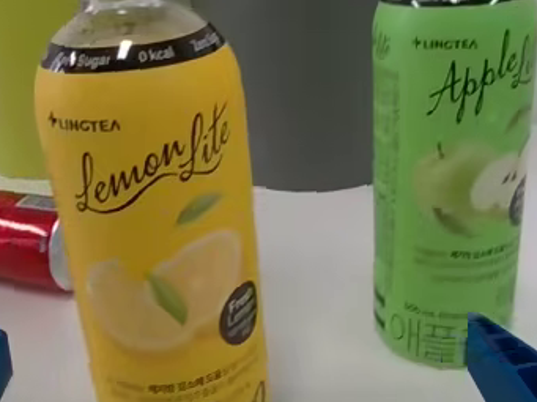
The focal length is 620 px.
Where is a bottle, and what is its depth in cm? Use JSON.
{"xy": [142, 126], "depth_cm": 16.1}
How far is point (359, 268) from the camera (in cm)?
35.9
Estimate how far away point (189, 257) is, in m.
0.179
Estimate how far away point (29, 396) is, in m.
0.284
